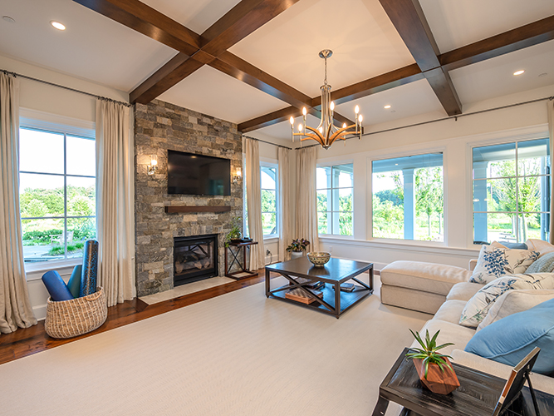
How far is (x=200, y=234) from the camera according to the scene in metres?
4.31

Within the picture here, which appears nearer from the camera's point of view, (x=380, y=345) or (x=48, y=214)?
(x=380, y=345)

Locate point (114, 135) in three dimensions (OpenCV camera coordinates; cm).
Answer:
(-205, -91, 333)

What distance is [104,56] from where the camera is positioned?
106 inches

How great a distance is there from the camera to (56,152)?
3113 mm

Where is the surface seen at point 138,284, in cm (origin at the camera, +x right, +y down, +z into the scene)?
(-187, 102, 356)

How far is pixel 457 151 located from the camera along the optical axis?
4.24 metres

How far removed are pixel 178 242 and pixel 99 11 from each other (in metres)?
2.92

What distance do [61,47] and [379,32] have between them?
117 inches

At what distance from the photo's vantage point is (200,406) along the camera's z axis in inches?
63.7

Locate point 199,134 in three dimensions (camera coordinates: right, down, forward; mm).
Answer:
(-1258, -1188, 4314)

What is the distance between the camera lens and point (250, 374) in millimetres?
1917

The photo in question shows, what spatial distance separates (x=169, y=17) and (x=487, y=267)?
365 cm

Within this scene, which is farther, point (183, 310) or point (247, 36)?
point (183, 310)

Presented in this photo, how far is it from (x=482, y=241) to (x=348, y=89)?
3027mm

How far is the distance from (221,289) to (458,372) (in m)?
3.20

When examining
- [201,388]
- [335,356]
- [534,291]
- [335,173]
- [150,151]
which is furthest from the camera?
[335,173]

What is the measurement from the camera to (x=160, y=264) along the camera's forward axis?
377 cm

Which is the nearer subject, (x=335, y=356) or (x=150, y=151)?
(x=335, y=356)

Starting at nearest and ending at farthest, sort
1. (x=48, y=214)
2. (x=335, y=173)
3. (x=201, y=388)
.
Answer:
(x=201, y=388) → (x=48, y=214) → (x=335, y=173)

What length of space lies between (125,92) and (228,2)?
7.35 ft

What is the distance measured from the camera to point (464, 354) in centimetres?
129

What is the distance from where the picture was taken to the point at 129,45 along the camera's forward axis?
2513 mm
